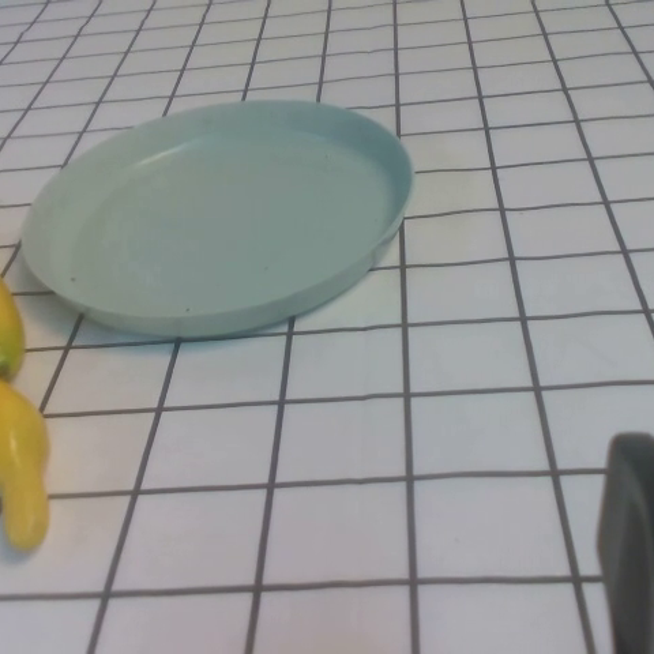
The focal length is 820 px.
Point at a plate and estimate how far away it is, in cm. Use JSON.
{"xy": [213, 221], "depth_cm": 39.5}
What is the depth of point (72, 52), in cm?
58.1
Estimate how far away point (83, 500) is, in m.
0.285
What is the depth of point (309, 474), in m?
0.280
